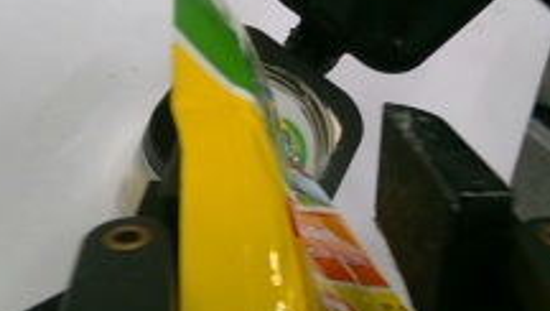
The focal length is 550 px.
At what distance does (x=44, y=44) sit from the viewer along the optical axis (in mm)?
272

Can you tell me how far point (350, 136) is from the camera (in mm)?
225

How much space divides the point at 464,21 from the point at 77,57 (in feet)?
0.61

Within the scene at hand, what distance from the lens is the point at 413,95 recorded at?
0.36m

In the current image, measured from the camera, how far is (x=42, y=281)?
0.769ft

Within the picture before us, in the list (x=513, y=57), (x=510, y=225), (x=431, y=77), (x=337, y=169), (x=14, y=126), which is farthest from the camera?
(x=513, y=57)

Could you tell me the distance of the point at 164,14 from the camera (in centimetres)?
30.6

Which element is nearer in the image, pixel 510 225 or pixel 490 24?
pixel 510 225

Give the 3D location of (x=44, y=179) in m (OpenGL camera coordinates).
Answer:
(-0.106, -0.011, -0.250)

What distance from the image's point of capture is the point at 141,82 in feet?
0.94

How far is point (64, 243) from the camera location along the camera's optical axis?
9.59 inches

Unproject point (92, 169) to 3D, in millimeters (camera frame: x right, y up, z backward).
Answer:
(-87, -7, -260)

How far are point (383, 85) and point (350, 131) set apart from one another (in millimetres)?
135

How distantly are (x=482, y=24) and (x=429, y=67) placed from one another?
7.1 cm

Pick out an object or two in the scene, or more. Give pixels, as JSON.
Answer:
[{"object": "open jar", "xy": [291, 126]}]

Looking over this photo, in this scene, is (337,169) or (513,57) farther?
(513,57)

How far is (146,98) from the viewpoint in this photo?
28.4 centimetres

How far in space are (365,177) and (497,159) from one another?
0.10 m
